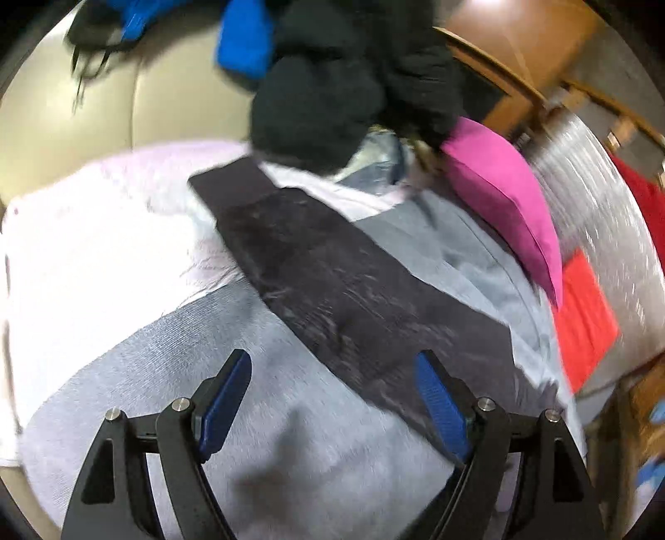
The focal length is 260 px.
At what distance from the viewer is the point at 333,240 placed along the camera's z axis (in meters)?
0.25

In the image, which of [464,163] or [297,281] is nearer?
[297,281]

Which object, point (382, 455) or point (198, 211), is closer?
point (382, 455)

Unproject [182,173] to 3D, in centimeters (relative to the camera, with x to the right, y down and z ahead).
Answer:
(-15.4, -11.6, 21.3)

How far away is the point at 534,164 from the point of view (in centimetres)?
59.6

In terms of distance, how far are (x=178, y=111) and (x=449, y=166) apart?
1.227ft

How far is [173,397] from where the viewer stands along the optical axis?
0.12m

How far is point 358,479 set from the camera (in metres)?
0.14

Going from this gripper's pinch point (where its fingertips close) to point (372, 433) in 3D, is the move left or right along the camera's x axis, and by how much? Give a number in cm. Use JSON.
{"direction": "right", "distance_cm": 3.1}

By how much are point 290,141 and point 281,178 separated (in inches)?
2.05

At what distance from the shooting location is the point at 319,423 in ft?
0.52

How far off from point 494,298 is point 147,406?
507 millimetres

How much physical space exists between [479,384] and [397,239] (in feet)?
0.77

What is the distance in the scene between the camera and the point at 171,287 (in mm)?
165

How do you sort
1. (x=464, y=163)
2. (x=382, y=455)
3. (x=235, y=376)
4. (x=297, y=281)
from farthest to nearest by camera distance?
(x=464, y=163), (x=297, y=281), (x=382, y=455), (x=235, y=376)

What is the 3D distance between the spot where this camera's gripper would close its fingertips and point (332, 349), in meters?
0.06

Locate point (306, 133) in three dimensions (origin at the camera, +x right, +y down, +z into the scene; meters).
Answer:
(-0.028, -0.171, 0.248)

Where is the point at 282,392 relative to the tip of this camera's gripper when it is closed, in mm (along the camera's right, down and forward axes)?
(-34, 40, 33)

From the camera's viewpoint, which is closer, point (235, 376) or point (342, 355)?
point (235, 376)

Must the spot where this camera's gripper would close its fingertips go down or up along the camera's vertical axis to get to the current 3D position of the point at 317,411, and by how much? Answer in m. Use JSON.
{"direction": "down", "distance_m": 0.055}

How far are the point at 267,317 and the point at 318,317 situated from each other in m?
0.04

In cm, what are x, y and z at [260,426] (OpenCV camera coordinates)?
(-4.6, 9.1, 14.2)

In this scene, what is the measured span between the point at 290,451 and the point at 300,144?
299 mm

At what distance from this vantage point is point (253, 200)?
23.7 centimetres

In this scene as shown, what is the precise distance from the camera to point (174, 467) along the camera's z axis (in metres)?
0.04

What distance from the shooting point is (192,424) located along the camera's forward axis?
6.2 centimetres

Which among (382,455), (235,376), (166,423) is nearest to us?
(166,423)
